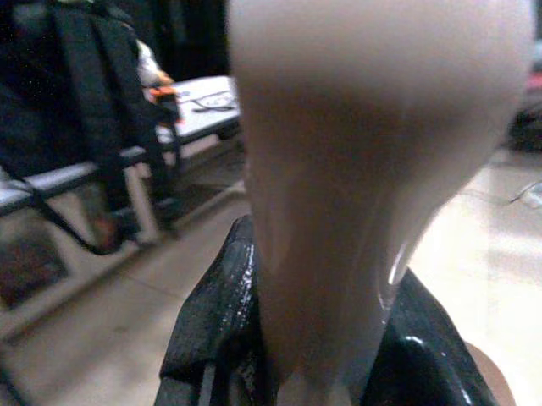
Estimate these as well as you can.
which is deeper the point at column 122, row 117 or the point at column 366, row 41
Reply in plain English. It's the point at column 122, row 117.
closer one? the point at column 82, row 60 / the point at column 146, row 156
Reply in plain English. It looks like the point at column 82, row 60 is nearer.
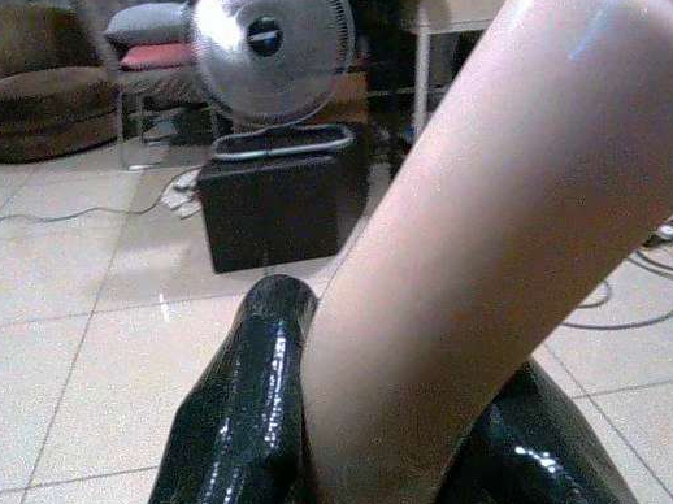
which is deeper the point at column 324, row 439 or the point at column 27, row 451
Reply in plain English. It's the point at column 27, row 451.
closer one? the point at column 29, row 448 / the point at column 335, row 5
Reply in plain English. It looks like the point at column 29, row 448 is nearer.
